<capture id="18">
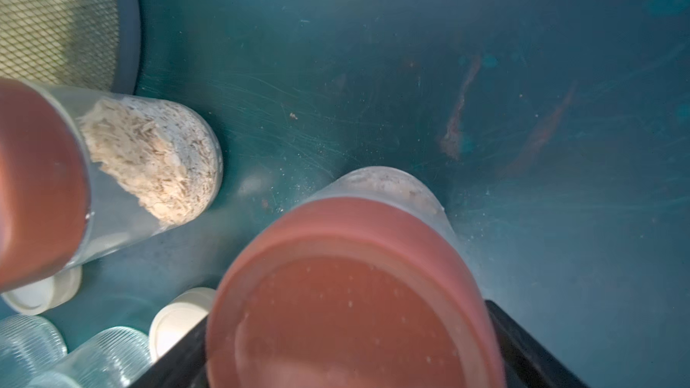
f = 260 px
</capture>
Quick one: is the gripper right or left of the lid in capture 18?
right
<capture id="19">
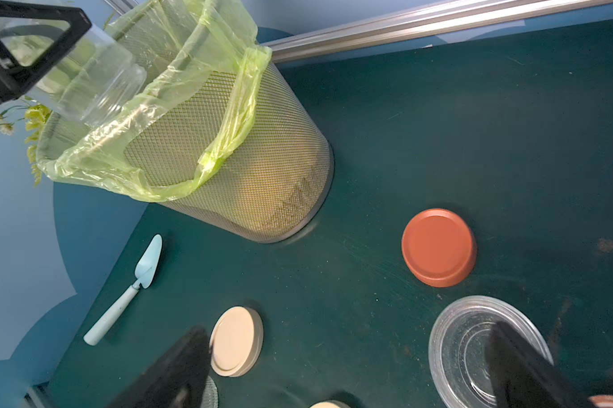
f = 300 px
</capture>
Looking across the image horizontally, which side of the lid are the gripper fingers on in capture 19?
left
